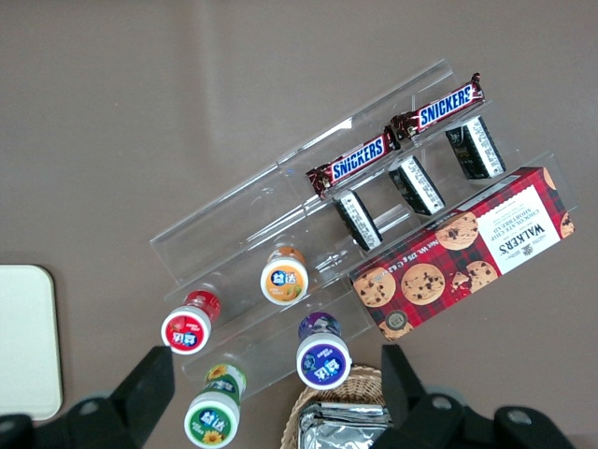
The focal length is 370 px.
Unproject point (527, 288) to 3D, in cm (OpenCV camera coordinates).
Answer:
(35.3, 10.6, 59.1)

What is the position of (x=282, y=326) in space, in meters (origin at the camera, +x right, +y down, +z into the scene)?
(-0.032, 0.150, 0.530)

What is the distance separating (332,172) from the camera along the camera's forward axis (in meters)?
0.450

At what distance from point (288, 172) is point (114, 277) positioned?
0.318 meters

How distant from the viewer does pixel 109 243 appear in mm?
575

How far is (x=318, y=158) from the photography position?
561 mm

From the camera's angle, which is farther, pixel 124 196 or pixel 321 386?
pixel 124 196

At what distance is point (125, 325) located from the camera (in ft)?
1.956

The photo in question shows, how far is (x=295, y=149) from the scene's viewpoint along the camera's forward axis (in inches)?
22.06

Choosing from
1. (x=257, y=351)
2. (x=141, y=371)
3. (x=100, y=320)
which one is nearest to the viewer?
(x=141, y=371)

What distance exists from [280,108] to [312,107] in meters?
0.048

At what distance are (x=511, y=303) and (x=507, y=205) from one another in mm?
266

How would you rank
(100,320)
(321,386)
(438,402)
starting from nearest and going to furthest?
(438,402), (321,386), (100,320)

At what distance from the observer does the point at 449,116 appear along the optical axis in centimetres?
44.7

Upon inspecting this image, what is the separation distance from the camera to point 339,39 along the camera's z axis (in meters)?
0.543

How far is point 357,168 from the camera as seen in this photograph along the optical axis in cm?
45.2

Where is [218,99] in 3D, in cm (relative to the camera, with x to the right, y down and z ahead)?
(-12.9, -18.2, 55.2)

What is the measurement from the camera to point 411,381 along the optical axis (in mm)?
113

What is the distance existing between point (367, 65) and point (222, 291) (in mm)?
408

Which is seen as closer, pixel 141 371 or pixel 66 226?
pixel 141 371

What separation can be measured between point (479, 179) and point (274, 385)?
17.37 inches

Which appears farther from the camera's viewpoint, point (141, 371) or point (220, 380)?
point (220, 380)

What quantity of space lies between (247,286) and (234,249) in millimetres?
63
